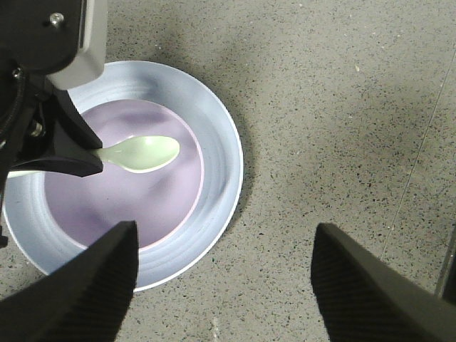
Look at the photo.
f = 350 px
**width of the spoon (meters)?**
0.028 m.

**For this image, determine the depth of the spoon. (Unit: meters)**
0.277 m.

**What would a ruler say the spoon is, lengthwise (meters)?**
0.062 m.

